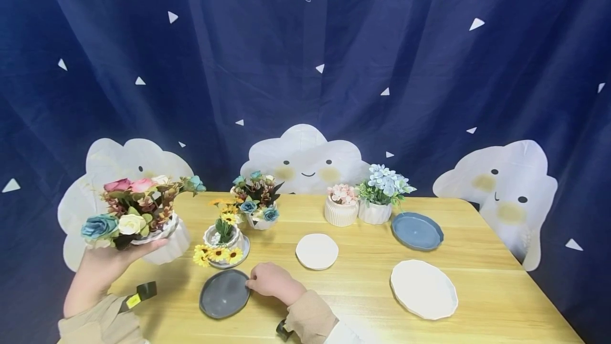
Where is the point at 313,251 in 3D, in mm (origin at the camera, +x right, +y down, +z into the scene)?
(15, 225, 571)

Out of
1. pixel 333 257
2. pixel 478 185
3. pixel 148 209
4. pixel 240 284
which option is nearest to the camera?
pixel 148 209

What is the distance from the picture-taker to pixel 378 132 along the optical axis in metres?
0.628

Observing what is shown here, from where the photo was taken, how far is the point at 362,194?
24.07 inches

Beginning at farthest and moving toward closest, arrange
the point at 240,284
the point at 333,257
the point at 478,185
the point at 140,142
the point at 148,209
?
the point at 478,185 > the point at 140,142 > the point at 333,257 > the point at 240,284 > the point at 148,209

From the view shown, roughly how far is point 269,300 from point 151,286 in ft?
0.744

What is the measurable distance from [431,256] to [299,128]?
0.510 meters

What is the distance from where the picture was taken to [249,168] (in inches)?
28.55

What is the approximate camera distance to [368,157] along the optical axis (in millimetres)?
679

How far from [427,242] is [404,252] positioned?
3.07 inches

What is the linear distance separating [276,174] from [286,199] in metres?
0.101

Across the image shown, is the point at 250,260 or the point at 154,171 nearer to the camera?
the point at 250,260

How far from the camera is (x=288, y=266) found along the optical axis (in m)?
0.551

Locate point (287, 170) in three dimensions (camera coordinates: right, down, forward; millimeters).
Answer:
(-64, -5, 721)

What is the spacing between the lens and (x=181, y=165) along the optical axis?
0.731 metres

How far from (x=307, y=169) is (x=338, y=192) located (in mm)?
155

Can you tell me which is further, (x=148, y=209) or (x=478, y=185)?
(x=478, y=185)

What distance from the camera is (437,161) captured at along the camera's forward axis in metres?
0.673

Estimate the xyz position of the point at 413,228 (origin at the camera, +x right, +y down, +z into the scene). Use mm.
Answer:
(304, 182, 642)

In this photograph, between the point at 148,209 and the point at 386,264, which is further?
the point at 386,264

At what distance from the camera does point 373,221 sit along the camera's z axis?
0.650m

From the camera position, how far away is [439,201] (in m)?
0.738

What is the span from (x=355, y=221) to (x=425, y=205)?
0.250 meters
